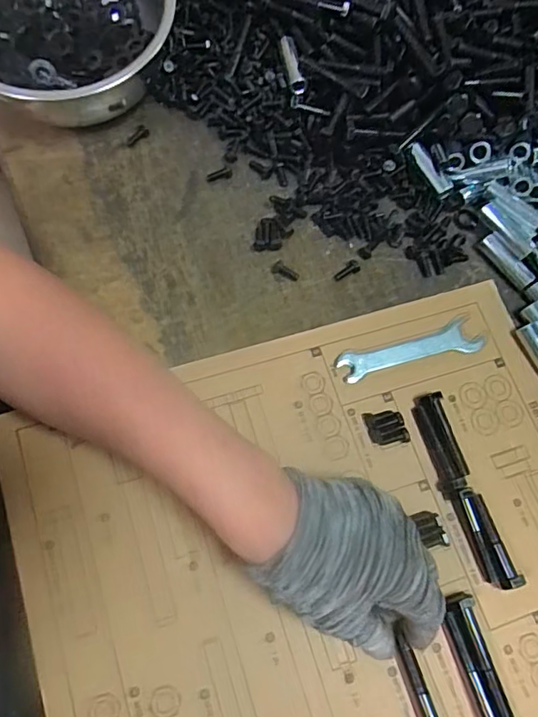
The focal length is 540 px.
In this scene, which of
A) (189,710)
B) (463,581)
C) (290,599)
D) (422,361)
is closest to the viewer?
(290,599)

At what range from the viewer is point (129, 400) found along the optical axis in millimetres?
280

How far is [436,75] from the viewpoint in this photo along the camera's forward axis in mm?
391

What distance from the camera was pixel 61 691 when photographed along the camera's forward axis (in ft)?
1.00

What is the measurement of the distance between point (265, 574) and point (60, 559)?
13.4 centimetres

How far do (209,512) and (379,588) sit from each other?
0.10 m

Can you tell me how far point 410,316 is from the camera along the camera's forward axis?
1.292ft

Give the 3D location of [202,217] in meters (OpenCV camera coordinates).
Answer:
(-0.051, -0.108, 0.410)

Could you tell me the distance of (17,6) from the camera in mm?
397

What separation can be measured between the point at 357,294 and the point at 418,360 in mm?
66

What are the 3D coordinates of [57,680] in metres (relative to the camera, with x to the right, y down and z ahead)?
(-0.121, 0.184, 0.308)

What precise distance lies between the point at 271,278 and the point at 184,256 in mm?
67

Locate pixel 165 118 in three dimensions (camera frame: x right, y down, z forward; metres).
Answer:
(-0.081, -0.188, 0.423)

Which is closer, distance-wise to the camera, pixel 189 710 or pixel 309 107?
pixel 189 710

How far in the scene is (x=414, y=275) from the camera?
1.334ft

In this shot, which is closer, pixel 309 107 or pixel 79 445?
pixel 79 445

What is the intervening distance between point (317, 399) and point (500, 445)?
12.9 centimetres

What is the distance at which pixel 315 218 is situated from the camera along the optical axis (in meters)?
0.41

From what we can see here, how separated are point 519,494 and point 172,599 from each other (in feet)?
0.77

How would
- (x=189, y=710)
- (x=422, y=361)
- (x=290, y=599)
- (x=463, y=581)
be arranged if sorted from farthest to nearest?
1. (x=422, y=361)
2. (x=463, y=581)
3. (x=189, y=710)
4. (x=290, y=599)

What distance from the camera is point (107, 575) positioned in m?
0.33

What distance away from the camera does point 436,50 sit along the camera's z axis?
0.39 m

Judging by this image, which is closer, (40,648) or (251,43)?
(40,648)
